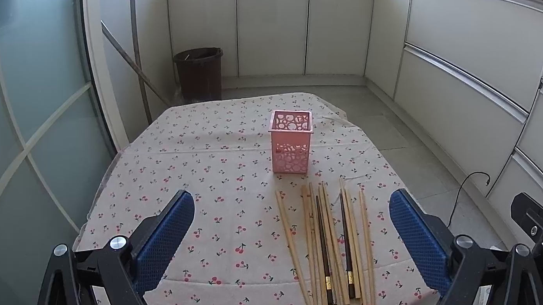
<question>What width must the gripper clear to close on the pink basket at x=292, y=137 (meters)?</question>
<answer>0.067 m.</answer>
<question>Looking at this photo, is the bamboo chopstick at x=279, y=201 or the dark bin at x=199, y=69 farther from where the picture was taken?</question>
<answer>The dark bin.</answer>
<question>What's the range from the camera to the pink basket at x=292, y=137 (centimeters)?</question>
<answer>41.5 cm.</answer>
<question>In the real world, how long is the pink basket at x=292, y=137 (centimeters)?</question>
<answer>11.9 cm.</answer>
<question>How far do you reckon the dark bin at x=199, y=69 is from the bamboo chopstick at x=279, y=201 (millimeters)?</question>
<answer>867 mm.</answer>
